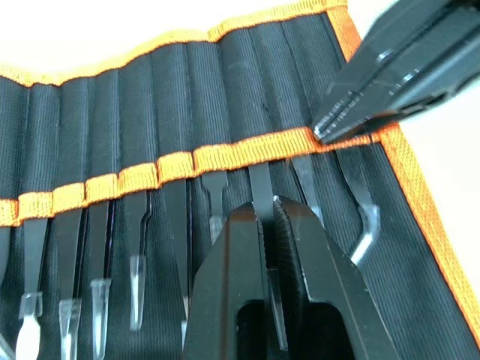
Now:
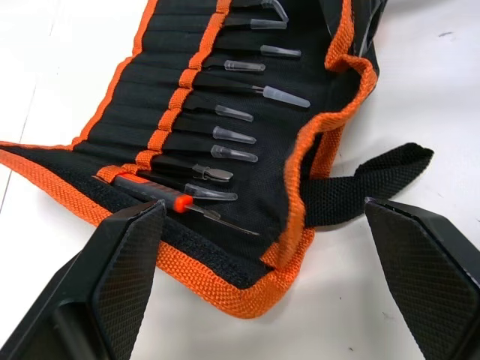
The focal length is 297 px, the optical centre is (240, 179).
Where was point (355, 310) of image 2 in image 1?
out of view
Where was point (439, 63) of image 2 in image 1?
out of view
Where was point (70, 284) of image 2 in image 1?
on the gripper
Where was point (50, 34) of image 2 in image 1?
out of view
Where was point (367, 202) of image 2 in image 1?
on the gripper
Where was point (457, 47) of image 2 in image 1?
out of view
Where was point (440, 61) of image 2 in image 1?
out of view
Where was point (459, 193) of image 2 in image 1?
out of view
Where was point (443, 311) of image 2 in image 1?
on the gripper
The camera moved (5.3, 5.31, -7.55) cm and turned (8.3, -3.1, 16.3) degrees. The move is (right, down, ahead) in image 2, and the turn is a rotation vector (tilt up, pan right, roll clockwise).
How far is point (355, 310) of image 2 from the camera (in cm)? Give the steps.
Same point in image 1: out of view, so can't triangulate
Estimated depth ≈ 10.5 cm
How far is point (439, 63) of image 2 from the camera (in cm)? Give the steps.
Same point in image 1: out of view, so can't triangulate
Estimated depth ≈ 13.9 cm
